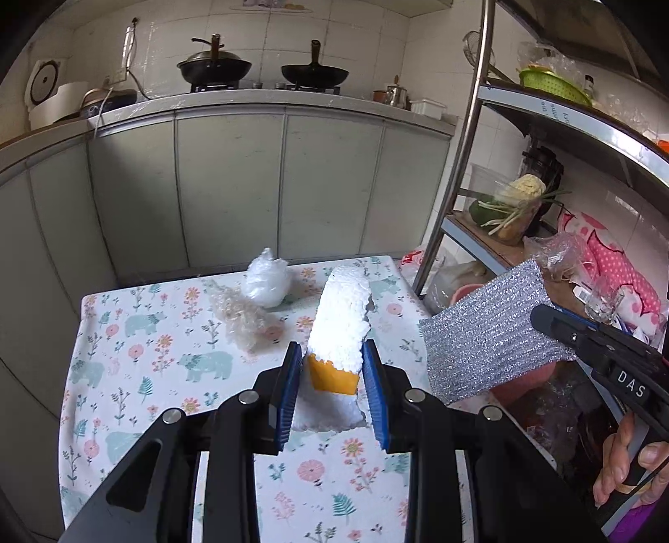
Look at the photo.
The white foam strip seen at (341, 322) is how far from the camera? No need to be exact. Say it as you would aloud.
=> thirteen centimetres
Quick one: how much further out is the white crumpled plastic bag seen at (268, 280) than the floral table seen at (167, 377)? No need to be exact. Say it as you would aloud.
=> nine centimetres
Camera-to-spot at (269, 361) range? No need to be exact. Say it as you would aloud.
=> twenty-seven centimetres
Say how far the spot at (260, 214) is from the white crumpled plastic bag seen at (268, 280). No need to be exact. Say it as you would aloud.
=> seventy-five centimetres
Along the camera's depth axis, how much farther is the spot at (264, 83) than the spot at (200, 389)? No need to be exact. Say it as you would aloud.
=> eighty-seven centimetres
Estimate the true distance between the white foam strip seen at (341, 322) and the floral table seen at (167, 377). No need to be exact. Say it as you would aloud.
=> twenty-two centimetres
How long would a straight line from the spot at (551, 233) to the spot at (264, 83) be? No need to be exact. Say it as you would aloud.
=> one hundred forty-eight centimetres
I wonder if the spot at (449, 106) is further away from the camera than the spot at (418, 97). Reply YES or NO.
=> NO
